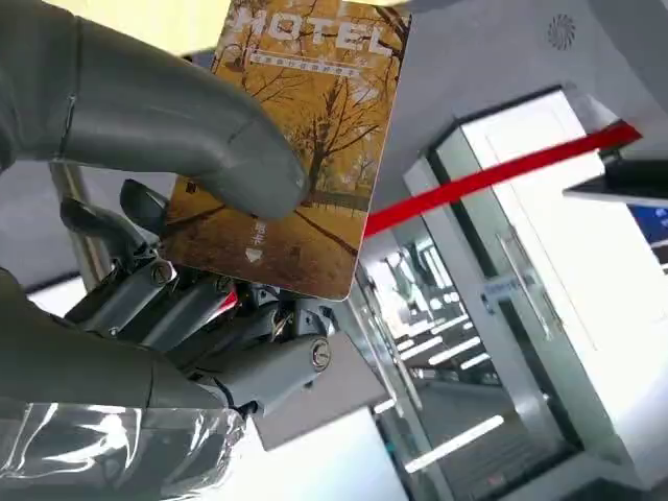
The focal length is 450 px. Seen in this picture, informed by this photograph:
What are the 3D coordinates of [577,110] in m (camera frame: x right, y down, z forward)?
(1.894, -1.100, 3.705)

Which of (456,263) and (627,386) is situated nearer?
(627,386)

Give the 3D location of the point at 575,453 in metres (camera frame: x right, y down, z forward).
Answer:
(1.775, 1.504, 3.472)

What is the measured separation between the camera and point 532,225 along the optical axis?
3250 millimetres

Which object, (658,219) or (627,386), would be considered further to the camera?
(658,219)

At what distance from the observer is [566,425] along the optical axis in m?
3.59

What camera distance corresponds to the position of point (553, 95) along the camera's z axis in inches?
144.55

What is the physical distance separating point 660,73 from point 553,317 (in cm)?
233.1

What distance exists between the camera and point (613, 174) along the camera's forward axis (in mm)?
1262

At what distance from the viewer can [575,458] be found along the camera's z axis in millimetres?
3414

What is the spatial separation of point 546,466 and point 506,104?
2728mm

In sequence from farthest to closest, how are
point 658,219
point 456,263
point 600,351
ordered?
point 658,219, point 456,263, point 600,351

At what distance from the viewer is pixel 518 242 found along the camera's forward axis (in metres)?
3.24

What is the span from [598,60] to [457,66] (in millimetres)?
1427

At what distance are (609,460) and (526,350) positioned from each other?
885 millimetres

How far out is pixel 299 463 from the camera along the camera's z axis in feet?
9.38

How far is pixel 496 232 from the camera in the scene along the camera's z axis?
3.44 meters
